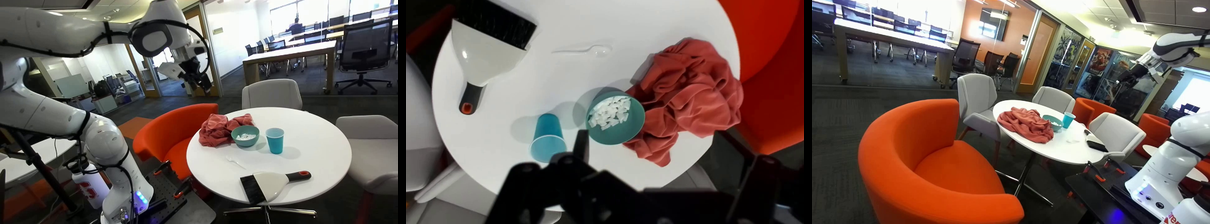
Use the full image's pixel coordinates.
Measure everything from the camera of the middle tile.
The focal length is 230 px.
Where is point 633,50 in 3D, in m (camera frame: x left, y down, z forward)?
(-0.067, -0.162, 0.592)

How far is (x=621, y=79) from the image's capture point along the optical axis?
24.90 inches

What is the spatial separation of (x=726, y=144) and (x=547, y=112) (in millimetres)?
558

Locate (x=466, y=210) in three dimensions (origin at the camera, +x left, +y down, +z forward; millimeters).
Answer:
(737, 514, 1201)

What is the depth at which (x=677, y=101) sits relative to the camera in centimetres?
62.1

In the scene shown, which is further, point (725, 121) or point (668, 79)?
point (725, 121)

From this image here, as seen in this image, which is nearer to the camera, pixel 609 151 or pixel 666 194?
pixel 666 194

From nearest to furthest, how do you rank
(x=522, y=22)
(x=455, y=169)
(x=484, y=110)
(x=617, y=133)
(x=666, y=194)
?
(x=666, y=194) → (x=522, y=22) → (x=484, y=110) → (x=617, y=133) → (x=455, y=169)

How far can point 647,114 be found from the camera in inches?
25.79

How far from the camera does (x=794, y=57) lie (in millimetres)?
963

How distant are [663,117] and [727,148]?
1.830 ft

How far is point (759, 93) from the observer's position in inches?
40.96

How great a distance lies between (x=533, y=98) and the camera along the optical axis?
60.7cm

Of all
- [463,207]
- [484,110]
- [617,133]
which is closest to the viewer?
[484,110]

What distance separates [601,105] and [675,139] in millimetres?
298

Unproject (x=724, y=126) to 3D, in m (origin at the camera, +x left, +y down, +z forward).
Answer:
(-0.371, 0.043, 0.726)

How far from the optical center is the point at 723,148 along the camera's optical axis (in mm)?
144

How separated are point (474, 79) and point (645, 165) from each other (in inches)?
25.06

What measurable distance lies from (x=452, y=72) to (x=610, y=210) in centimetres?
57.7

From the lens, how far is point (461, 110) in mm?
544

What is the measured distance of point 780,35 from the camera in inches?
38.37

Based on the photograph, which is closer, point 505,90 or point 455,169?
point 505,90

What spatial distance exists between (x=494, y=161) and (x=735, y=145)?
715 mm
